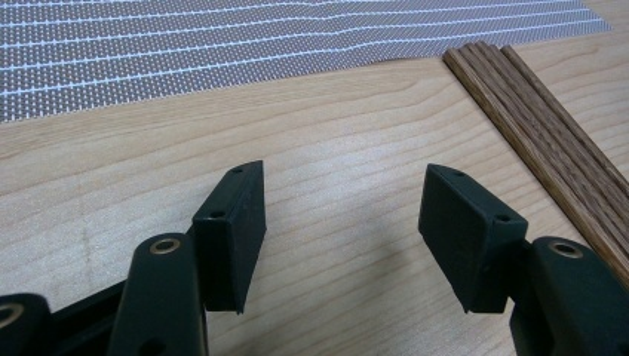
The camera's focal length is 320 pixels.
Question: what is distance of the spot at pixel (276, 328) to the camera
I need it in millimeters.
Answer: It's roughly 92 mm from the lens.

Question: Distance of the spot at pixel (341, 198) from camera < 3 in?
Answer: No

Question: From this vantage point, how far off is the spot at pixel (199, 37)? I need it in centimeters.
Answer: That's 14.6 cm.

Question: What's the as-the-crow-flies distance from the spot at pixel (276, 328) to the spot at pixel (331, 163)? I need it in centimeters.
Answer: ~6.1 cm

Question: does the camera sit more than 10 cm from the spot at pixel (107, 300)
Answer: No

